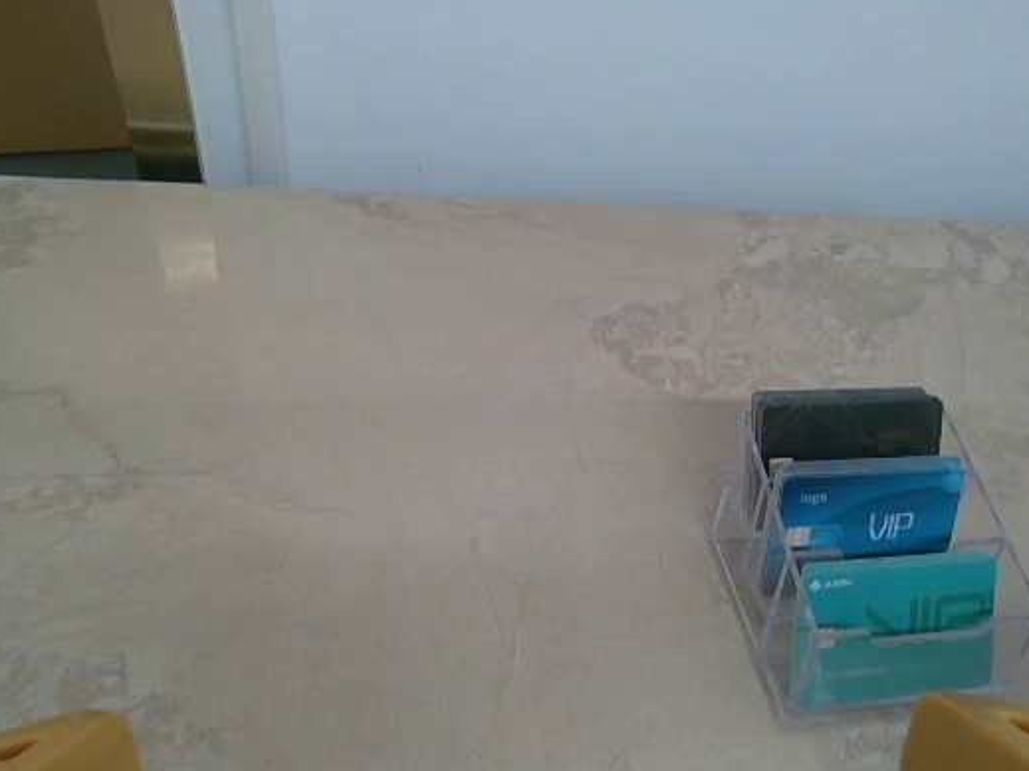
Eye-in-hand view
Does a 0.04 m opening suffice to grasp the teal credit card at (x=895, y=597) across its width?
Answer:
no
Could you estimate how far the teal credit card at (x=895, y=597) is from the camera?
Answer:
approximately 31.0 cm
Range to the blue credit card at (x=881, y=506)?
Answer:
approximately 32.4 cm
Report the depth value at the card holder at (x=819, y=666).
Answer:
approximately 30.1 cm
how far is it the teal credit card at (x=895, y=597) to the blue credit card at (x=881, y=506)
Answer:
approximately 3.9 cm
